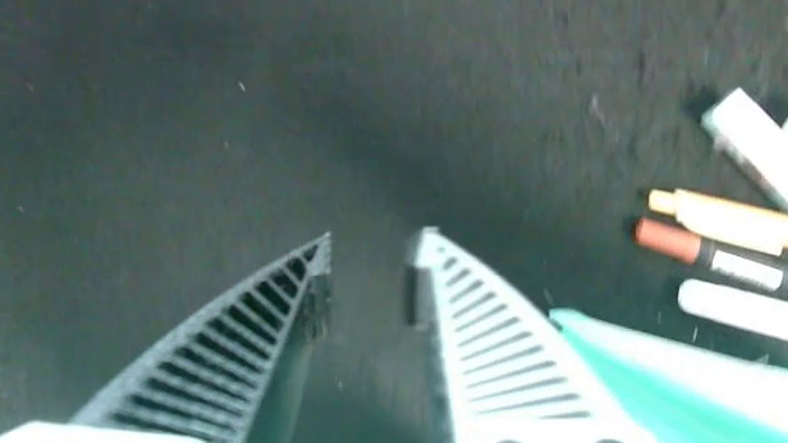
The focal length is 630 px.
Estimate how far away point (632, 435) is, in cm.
7.7
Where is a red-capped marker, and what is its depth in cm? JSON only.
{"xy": [668, 237], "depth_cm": 27.6}
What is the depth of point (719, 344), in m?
0.27
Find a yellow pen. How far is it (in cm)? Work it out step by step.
Location: (731, 222)
Opposite edges: (737, 245), (746, 204)
Span in pixels = sqrt((746 - 737)^2 + (245 - 204)^2) = 42 px
Real span ≈ 1.8 cm
Distance = focal length * real span / span in pixels = 630 * 1.8 / 42 = 27.0 cm
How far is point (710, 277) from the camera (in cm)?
27.6
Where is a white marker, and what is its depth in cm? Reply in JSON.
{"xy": [759, 311], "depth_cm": 27.0}
